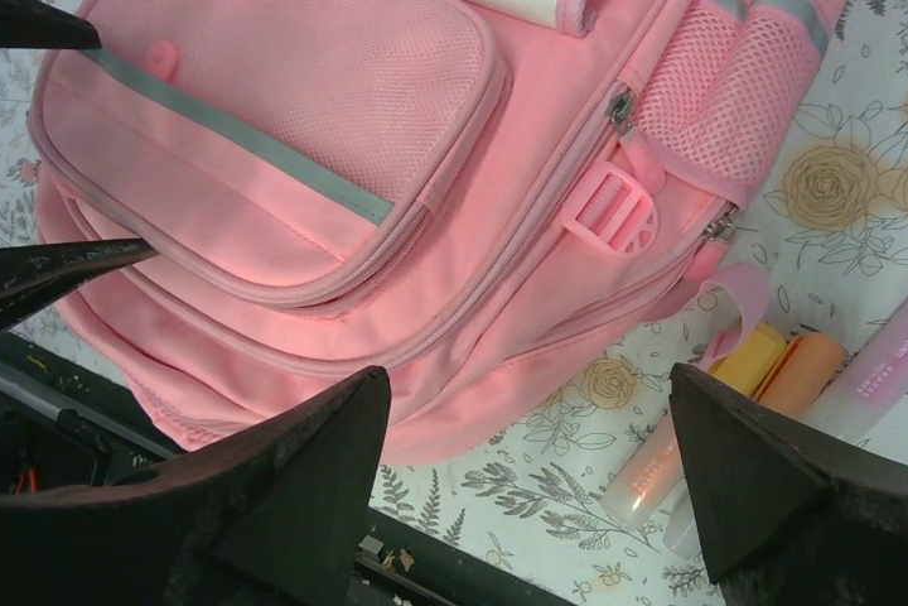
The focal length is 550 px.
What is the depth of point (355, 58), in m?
0.218
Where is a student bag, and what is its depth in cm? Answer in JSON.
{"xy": [371, 253], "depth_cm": 20.4}
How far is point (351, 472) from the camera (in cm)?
11.8
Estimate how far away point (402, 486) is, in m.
0.320
